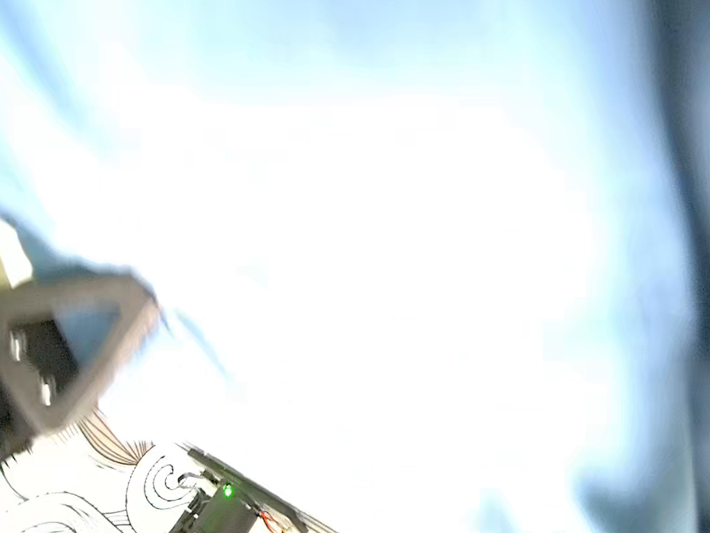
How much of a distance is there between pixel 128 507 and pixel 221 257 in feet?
2.560

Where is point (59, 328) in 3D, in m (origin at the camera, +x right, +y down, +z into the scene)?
(-0.130, 0.026, 0.184)

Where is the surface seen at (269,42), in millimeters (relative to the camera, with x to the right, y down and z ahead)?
(-14, -32, 72)

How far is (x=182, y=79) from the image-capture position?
86 mm

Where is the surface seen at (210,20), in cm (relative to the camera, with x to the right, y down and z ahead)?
(-2.4, -3.7, 7.5)

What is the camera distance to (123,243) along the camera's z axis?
6.20 inches

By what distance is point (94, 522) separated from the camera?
67.1 centimetres

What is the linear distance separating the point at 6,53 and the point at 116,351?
4.27 inches

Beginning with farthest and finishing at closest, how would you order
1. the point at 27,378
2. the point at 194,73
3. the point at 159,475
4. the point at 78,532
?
the point at 159,475 → the point at 78,532 → the point at 27,378 → the point at 194,73

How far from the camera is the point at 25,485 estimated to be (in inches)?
23.19

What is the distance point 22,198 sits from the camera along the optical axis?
15.6 cm

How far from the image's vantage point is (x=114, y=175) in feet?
0.406

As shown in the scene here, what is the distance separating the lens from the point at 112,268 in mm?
171

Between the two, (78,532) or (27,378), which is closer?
(27,378)

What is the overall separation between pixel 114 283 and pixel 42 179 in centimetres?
4.3

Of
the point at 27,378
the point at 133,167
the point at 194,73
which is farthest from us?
the point at 27,378

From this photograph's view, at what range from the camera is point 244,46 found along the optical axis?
0.075 m

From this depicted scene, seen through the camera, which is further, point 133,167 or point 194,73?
point 133,167

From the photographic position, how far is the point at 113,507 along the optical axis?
693mm

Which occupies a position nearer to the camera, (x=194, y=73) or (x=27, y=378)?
(x=194, y=73)

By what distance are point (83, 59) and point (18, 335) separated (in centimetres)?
13.5

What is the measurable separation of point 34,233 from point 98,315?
38 millimetres

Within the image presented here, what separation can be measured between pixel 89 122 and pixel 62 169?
3.7 centimetres
